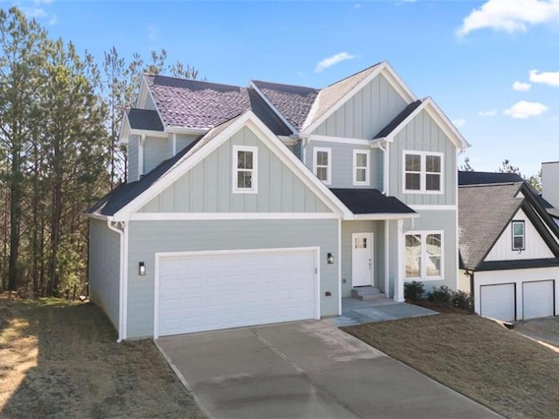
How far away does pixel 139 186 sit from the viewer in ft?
38.5

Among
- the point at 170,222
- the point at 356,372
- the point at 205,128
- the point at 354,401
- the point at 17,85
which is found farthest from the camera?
the point at 17,85

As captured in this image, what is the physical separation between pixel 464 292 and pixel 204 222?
10.9 m

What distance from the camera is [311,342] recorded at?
1007 cm

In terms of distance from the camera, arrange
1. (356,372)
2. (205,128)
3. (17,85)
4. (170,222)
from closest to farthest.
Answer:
(356,372) < (170,222) < (205,128) < (17,85)

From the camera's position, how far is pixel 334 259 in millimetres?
12316

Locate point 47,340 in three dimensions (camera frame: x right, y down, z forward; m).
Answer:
(-5.47, 3.10, 10.07)

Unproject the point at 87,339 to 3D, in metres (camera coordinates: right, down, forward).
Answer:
(-4.55, 3.09, 10.10)

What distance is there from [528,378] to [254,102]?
42.6 ft

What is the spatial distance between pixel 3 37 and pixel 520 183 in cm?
2335

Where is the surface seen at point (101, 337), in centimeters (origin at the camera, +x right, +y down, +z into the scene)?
(-425, 307, 1022)

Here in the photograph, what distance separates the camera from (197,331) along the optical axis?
1065 centimetres

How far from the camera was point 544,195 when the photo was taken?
89.3ft

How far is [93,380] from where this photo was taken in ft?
24.9

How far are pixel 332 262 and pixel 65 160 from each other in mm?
12553

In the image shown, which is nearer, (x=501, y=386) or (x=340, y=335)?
(x=501, y=386)

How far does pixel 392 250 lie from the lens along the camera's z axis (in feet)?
49.3

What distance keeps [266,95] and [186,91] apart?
124 inches

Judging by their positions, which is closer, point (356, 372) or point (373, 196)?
point (356, 372)

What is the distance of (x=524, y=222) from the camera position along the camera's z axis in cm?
1940

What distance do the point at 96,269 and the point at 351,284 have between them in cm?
881

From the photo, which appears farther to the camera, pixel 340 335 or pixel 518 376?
pixel 340 335

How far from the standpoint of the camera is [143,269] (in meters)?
9.93
